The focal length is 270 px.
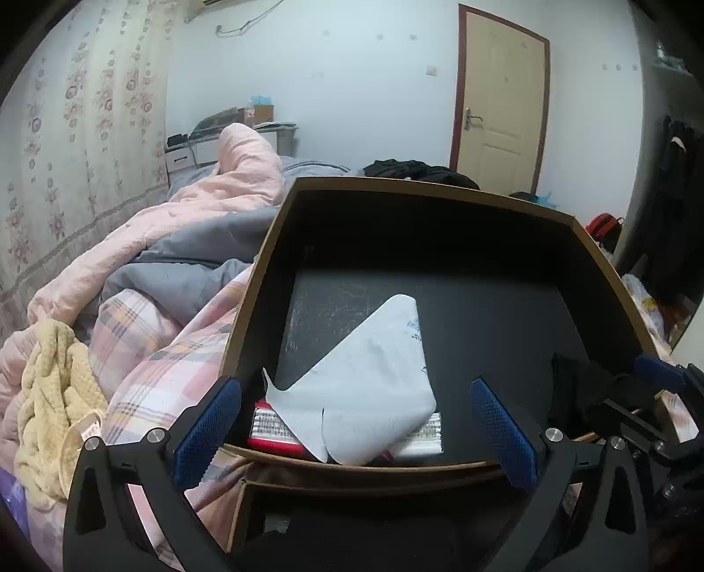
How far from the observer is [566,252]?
0.818 feet

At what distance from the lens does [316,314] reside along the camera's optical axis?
9.16 inches

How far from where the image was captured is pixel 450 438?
0.16 meters

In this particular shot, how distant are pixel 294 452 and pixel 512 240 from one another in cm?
29.2

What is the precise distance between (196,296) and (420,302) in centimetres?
23.6

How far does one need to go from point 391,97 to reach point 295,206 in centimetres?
202.9

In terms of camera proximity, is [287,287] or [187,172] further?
[187,172]

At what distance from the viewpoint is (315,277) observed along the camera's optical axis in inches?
10.28

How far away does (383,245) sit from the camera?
282 mm

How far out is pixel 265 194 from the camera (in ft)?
1.38

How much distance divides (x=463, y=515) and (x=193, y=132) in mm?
2333

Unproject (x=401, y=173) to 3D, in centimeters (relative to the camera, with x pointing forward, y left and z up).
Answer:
(94.1, -18.0, 47.2)

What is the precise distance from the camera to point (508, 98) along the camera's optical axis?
155.1 centimetres

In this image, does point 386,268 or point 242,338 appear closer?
point 242,338

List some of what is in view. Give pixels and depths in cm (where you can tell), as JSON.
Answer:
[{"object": "grey sock", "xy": [369, 386], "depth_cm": 18.5}, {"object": "yellow towel", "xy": [52, 395]}, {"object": "black-lined cardboard box", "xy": [439, 229], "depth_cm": 26.1}]

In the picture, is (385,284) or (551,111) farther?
(551,111)

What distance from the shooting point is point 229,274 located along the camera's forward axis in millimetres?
299

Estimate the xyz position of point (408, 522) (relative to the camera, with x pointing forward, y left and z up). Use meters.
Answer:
(0.108, -0.030, -0.124)
